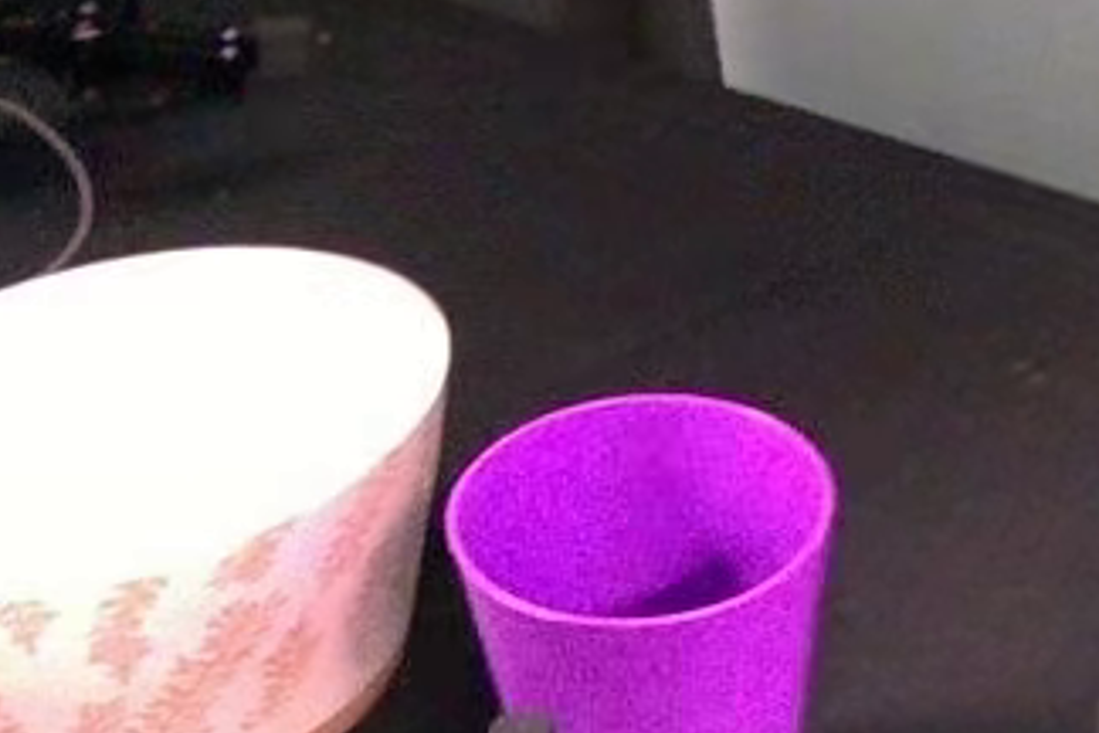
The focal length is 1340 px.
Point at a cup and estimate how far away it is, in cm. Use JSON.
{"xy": [642, 531], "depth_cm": 25.4}
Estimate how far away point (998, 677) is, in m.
0.309
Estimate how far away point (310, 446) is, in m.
0.338
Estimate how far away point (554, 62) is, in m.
0.700
